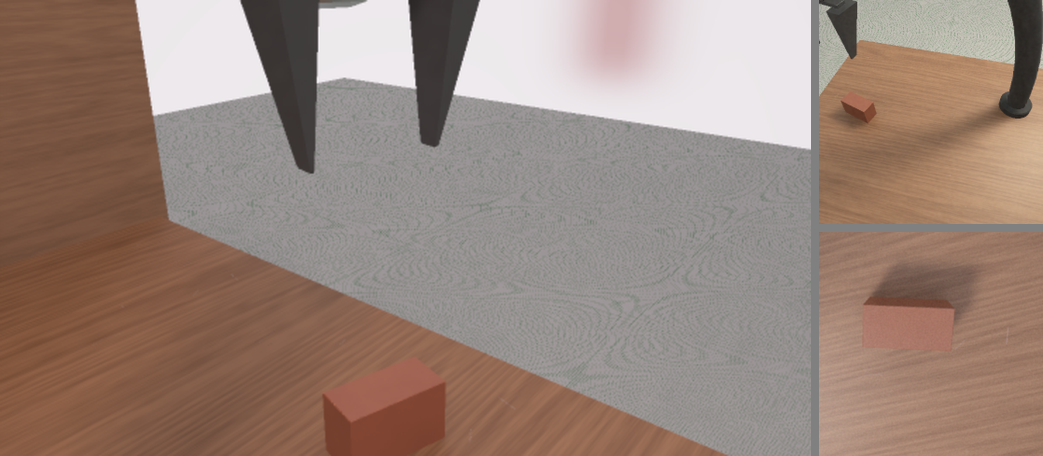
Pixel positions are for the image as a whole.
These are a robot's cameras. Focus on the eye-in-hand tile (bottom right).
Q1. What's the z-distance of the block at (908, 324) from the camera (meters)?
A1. 0.26 meters

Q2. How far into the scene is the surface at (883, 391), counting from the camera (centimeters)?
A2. 33 centimeters

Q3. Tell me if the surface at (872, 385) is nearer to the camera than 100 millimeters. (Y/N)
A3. N

